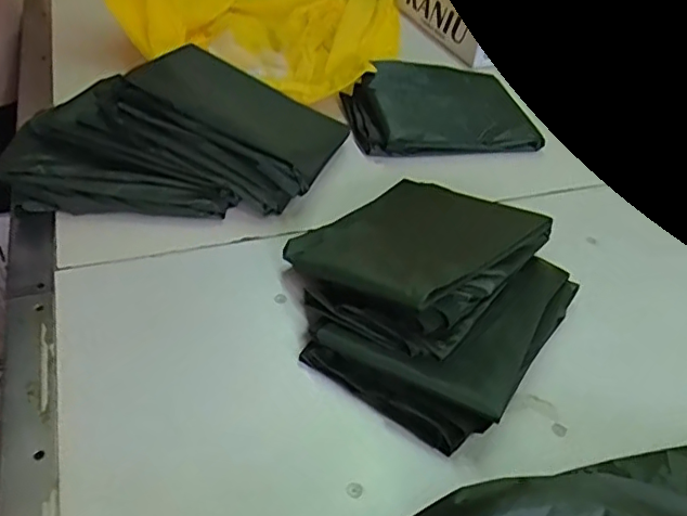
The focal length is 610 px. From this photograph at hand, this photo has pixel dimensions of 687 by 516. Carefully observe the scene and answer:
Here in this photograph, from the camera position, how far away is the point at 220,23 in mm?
1351

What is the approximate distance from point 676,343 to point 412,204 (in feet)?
1.186

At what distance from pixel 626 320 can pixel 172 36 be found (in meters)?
0.950

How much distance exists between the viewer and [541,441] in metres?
0.601

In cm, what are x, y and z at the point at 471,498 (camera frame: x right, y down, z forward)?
(10.0, 18.7, 47.3)

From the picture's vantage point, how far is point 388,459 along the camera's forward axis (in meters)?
0.572

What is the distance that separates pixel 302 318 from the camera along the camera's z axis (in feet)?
2.287

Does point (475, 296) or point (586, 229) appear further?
point (586, 229)

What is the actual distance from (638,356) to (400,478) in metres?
0.333

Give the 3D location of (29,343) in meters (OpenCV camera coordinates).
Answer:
(-0.330, 0.090, 0.640)

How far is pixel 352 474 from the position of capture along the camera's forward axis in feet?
1.805

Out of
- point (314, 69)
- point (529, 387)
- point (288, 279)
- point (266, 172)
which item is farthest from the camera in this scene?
point (314, 69)

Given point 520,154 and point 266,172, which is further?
point 520,154

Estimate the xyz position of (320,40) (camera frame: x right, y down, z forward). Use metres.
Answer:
(-0.049, -0.460, 1.287)

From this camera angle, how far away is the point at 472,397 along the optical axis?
57.7 centimetres

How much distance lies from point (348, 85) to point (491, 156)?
11.53 inches

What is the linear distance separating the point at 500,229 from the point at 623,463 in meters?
0.297

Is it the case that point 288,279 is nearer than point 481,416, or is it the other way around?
point 481,416

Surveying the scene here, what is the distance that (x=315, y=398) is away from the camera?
608 millimetres

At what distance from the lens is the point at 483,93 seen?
3.589ft

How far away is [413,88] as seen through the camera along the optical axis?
41.90 inches

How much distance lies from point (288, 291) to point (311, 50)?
0.690 m

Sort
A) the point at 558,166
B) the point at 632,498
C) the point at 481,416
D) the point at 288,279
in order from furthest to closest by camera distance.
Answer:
the point at 558,166
the point at 288,279
the point at 481,416
the point at 632,498
